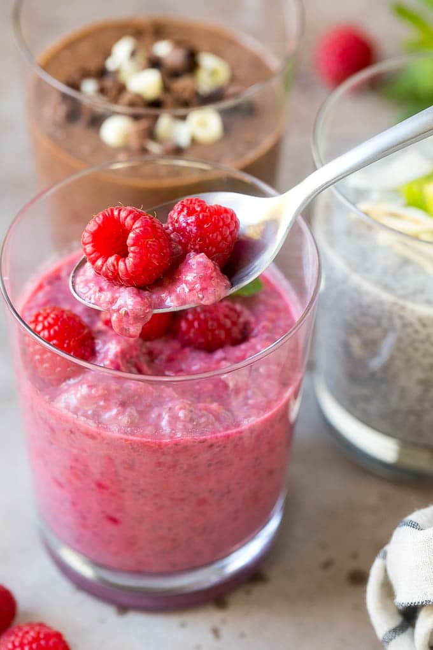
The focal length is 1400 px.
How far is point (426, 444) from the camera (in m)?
0.41
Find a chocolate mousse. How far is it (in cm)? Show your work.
Position in the image: (157, 101)
Opposite edges: (30, 101), (281, 97)
Span in pixels = √((281 − 30)² + (101 − 97)²) = 251 px
Actual span ≈ 7.9 cm
Depth = focal length × actual span / span in pixels = 1400 × 7.9 / 251 = 44.1 cm
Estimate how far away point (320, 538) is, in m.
0.40
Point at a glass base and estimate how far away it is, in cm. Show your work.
Position in the image: (165, 583)
Opposite edges: (67, 577), (256, 565)
Span in pixels = √((256 − 67)² + (577 − 565)²) = 189 px
Actual span ≈ 5.1 cm
Depth = focal length × actual span / span in pixels = 1400 × 5.1 / 189 = 37.8 cm
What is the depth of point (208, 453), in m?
0.33
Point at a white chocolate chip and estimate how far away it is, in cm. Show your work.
Position in the image: (211, 72)
Opposite edges: (208, 94), (213, 54)
Span in pixels = √((213 − 208)² + (94 − 54)²) = 40 px
Actual span ≈ 1.3 cm
Depth = focal length × actual span / span in pixels = 1400 × 1.3 / 40 = 45.5 cm
